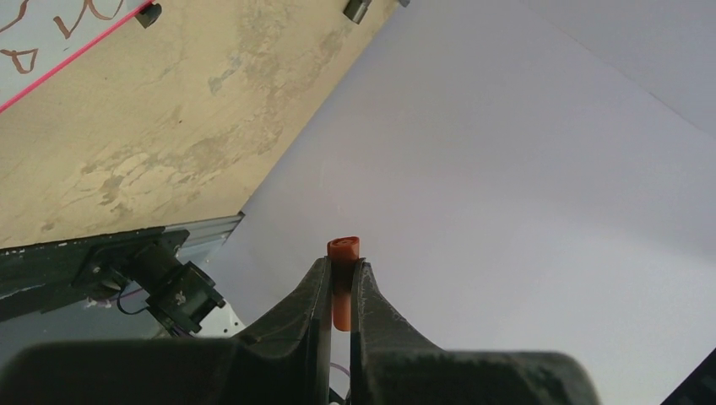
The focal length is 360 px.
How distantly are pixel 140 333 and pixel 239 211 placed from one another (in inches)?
13.36

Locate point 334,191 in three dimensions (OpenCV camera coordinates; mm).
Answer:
(-65, -33, 816)

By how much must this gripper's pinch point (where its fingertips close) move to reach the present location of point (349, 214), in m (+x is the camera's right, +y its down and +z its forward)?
(-0.025, -0.004, 0.666)

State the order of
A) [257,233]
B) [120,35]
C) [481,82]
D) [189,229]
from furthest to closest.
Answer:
1. [257,233]
2. [481,82]
3. [189,229]
4. [120,35]

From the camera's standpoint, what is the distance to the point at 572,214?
74.6 centimetres

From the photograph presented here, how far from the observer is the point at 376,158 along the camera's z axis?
0.80 meters

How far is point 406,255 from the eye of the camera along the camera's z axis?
31.46 inches

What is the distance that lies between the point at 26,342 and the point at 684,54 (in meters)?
1.17

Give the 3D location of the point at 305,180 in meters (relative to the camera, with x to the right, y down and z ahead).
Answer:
(-0.133, -0.056, 0.824)

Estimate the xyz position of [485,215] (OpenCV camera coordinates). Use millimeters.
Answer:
(258, 21, 771)

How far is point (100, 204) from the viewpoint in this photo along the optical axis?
1.412 ft

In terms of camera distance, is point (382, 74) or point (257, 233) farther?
point (257, 233)

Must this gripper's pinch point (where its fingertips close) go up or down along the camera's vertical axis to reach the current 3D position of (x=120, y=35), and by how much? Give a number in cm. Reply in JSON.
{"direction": "up", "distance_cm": 16.9}

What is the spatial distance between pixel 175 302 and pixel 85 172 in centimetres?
21.9

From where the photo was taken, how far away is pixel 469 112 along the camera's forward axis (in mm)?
768

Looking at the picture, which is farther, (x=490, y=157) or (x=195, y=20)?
(x=490, y=157)

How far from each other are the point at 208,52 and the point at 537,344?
31.59 inches

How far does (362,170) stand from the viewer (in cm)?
80.5

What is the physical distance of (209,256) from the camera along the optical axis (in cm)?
85.7

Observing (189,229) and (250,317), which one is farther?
(250,317)

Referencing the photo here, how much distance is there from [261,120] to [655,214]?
0.79m

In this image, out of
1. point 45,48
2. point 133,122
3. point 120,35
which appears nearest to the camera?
point 45,48

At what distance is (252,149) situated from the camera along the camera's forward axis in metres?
0.67

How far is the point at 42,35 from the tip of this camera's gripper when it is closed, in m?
0.21

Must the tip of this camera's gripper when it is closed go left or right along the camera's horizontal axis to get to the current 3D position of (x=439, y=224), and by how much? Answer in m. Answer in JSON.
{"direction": "right", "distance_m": 0.172}

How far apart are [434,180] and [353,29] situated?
0.34 meters

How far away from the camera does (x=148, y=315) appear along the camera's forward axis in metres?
0.75
